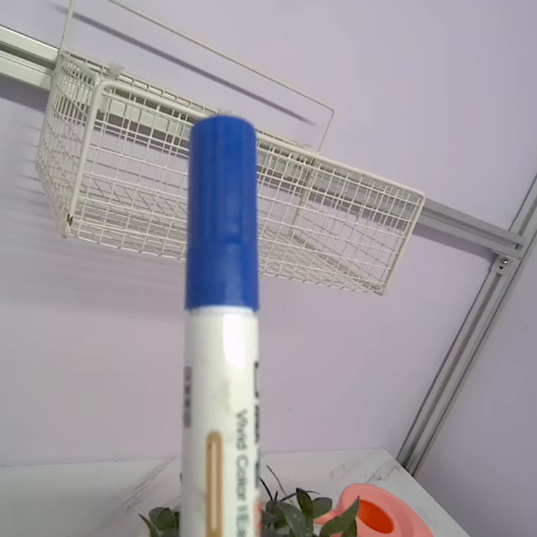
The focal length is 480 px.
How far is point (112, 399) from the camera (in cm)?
52.9
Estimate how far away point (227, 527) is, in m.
0.069
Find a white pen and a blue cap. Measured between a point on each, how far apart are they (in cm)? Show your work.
White pen: pixel (221, 424), depth ≈ 7.1 cm
Blue cap: pixel (221, 211), depth ≈ 7.6 cm
Gap across the image ≈ 3.0 cm
Depth gap = 7.6 - 7.1 = 0.5 cm
Total distance = √(gap across the image² + depth gap²) = √(3.0² + 0.5²) = 3.0 cm
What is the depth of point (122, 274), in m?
0.477
